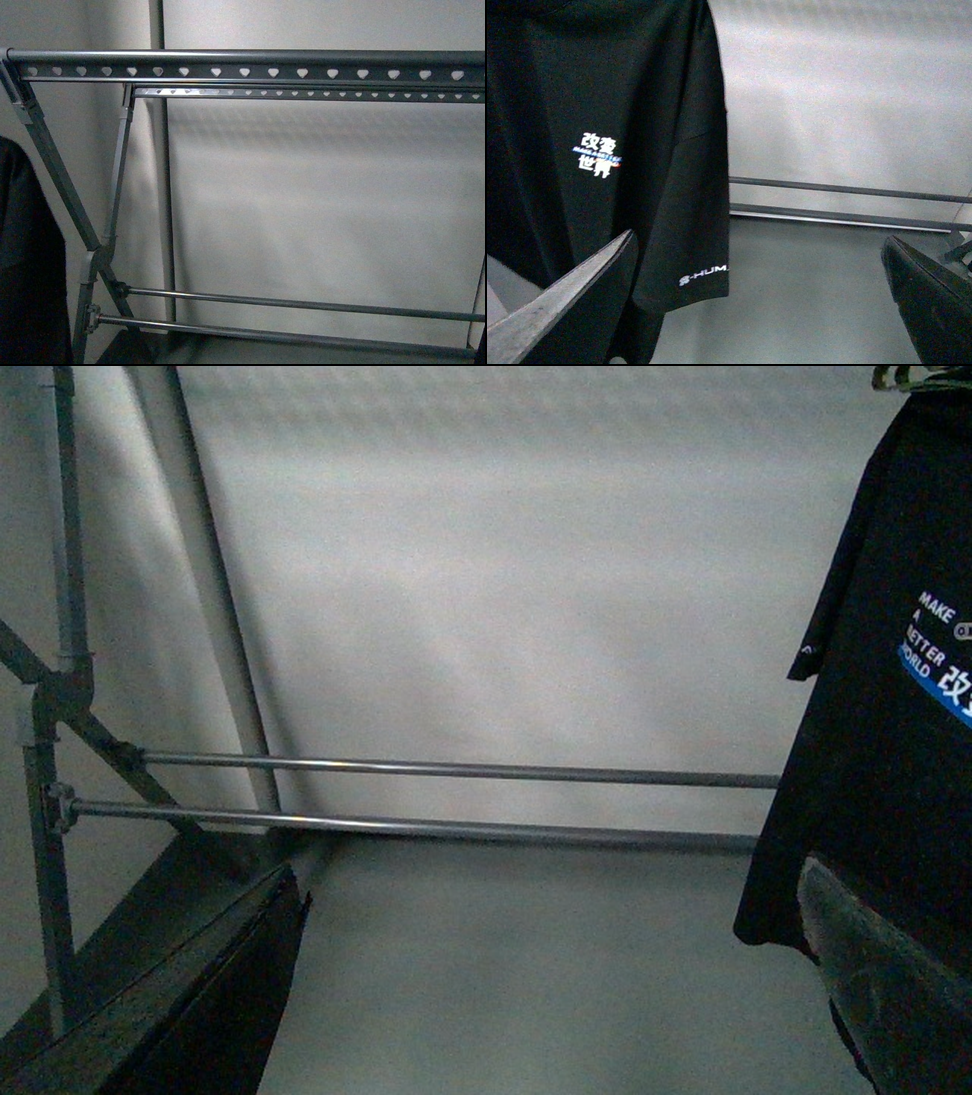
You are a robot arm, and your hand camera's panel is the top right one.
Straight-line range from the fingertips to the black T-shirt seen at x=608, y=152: 0.255 m.
